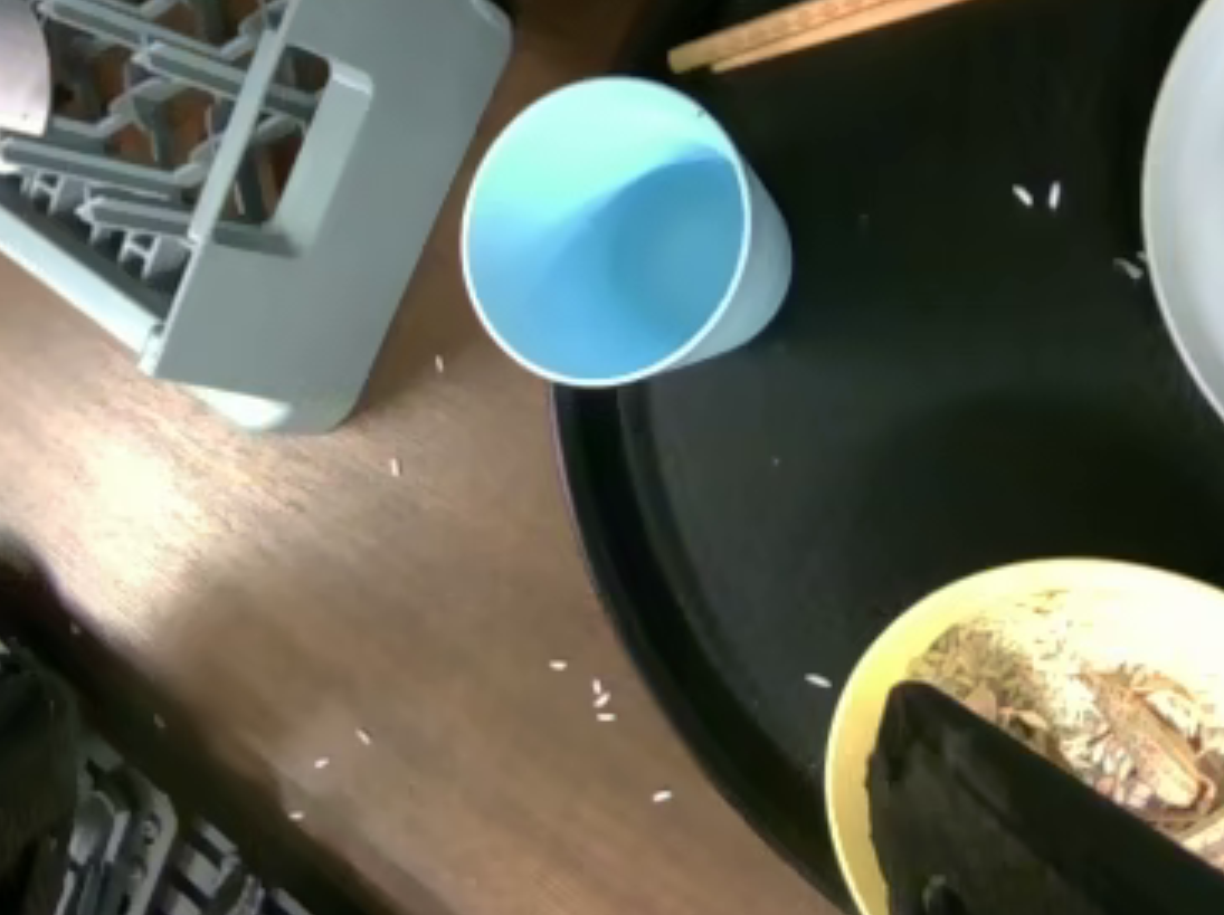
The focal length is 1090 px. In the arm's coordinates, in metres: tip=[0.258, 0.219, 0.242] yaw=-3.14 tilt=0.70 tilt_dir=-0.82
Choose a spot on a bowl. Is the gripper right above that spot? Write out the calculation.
Bowl: at (1195, 635)
Spot straight below the gripper: (903, 511)
Gap right in the image ≈ 0.068 m
Gap up in the image ≈ -0.022 m
Image right, in the arm's axes = (cos(yaw), sin(yaw)) = (cos(-3.14), sin(-3.14)) = (-1.000, -0.002)
Image up, in the arm's axes = (-sin(yaw), cos(yaw)) = (0.002, -1.000)
Move = gap right · image right + gap up · image up = 0.068 · (-1.000, -0.002) + (-0.022) · (0.002, -1.000) = (-0.068, 0.022) m
New position = tip + move = (0.258, 0.219) + (-0.068, 0.022) = (0.190, 0.241) m
Distance to move = √((-0.068)² + 0.022²) = 0.071 m
Lined up (within 0.02 m)? 0.071 ≥ 0.02, so no
